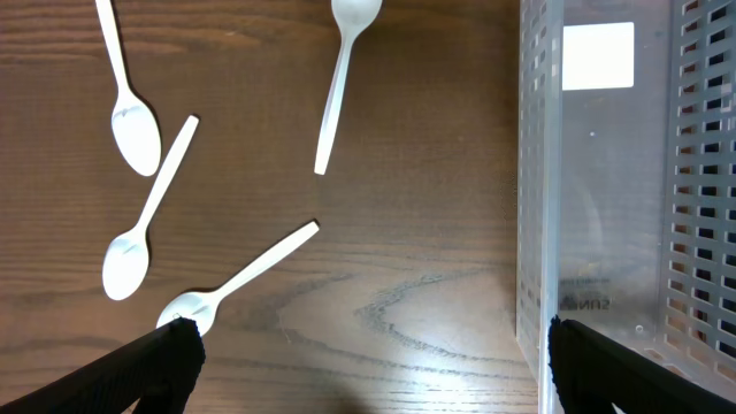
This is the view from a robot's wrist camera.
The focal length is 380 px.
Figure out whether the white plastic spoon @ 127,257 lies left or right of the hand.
left
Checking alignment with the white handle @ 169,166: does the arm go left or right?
left
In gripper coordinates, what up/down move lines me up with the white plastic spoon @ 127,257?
down: 3.9 inches
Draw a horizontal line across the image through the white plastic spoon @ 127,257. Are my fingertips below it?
yes
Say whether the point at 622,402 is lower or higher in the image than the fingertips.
lower
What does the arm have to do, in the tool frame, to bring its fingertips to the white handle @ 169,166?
left: 6.3 inches / down: 1.1 inches / forward: 8.3 inches
